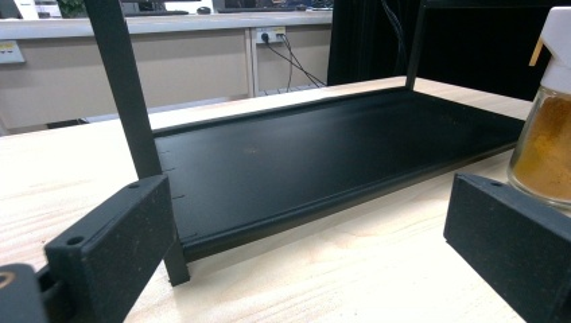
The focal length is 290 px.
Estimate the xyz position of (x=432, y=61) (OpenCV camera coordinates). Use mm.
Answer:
(585, -394, 1137)

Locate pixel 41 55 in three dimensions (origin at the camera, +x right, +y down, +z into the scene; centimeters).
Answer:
(-96.5, -42.1, 115.1)

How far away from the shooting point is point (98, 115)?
4.358 feet

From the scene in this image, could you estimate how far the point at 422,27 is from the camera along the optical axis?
37.3 cm

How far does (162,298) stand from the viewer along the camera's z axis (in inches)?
5.47

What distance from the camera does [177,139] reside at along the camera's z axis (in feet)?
0.911

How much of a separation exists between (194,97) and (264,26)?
1.611ft

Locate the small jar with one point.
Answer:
(546, 141)

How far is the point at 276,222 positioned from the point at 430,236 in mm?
94

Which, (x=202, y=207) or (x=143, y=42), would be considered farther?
(x=143, y=42)

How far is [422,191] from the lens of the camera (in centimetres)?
22.0

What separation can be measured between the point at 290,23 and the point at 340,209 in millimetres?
1464

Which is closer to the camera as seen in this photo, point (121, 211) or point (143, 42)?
point (121, 211)

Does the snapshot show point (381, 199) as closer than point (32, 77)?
Yes

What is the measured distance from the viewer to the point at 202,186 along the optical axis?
0.664 ft

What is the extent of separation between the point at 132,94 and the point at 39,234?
15.2 cm

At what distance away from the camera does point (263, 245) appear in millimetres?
171

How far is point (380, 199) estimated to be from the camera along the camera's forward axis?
0.693 feet
